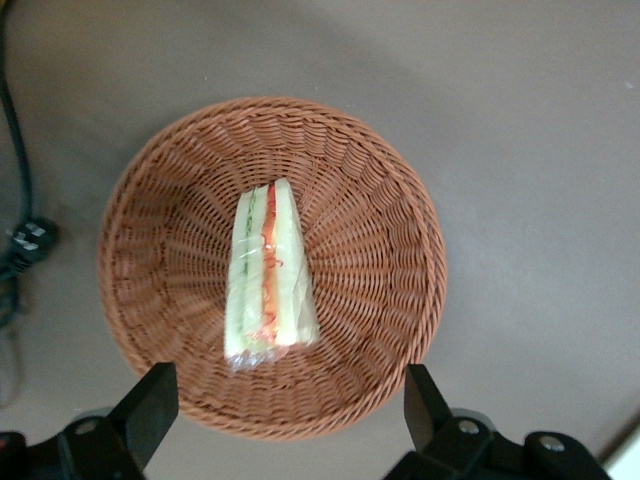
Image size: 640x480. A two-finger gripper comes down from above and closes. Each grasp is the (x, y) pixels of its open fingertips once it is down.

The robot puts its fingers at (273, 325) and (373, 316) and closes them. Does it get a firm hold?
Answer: No

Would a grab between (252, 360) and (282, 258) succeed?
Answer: No

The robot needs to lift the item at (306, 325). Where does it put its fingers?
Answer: [[219, 306], [310, 292]]

